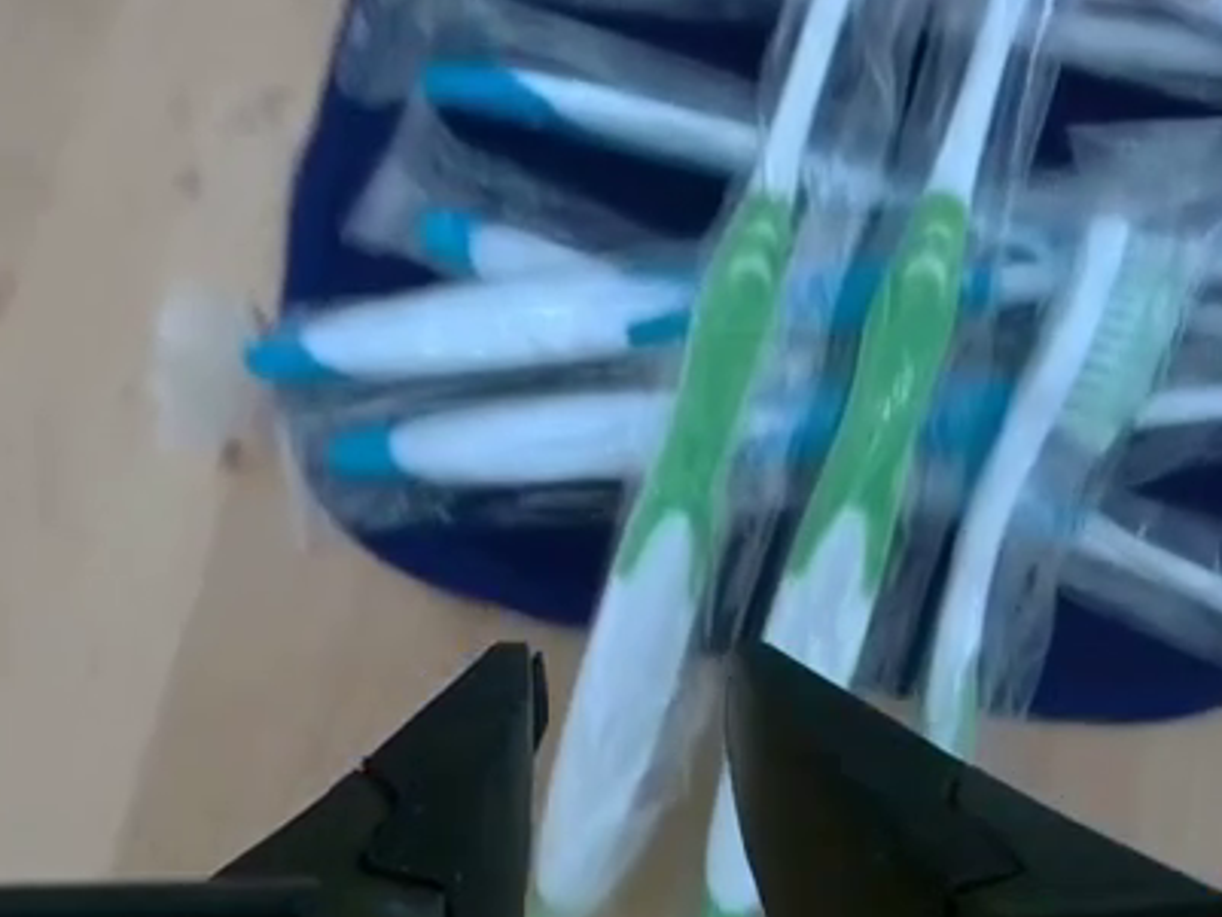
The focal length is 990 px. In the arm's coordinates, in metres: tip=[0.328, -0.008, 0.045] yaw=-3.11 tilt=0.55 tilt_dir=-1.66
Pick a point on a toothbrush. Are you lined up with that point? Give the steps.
Toothbrush: at (595, 833)
Going straight down, the gripper lands at: (583, 681)
Gap right in the picture ≈ 0.002 m
Gap up in the picture ≈ -0.022 m
Picture right, in the arm's axes = (cos(yaw), sin(yaw)) = (cos(-3.11), sin(-3.11)) = (-1.000, -0.032)
Picture up, in the arm's axes = (-sin(yaw), cos(yaw)) = (0.032, -1.000)
Move = gap right × picture right + gap up × picture up = 0.002 × (-1.000, -0.032) + (-0.022) × (0.032, -1.000) = (-0.003, 0.022) m
New position = tip + move = (0.328, -0.008) + (-0.003, 0.022) = (0.325, 0.014) m
Distance to move = √((-0.003)² + 0.022²) = 0.022 m
Lined up (within 0.02 m)? 0.022 ≥ 0.02, so no
